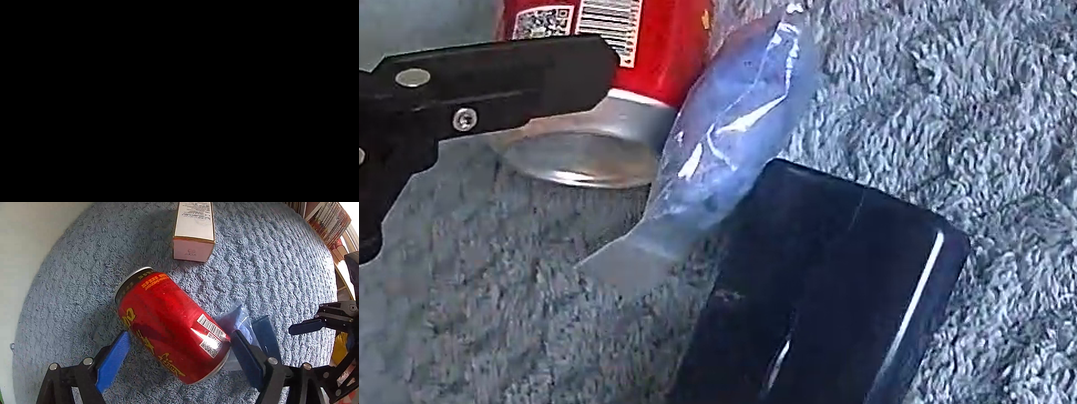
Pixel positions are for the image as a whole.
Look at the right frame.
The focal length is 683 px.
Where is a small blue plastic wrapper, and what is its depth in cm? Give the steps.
Pixel: (736, 134)
Opposite edges: (671, 128), (754, 180)
Size in pixels = sqrt((754 - 671)**2 + (180 - 128)**2) = 98 px
Real size ~ 2.3 cm
Distance = focal length * real size / size in pixels = 683 * 2.3 / 98 = 16.0 cm
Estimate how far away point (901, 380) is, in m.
0.145
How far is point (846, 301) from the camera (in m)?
0.146
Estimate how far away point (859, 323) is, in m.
0.144
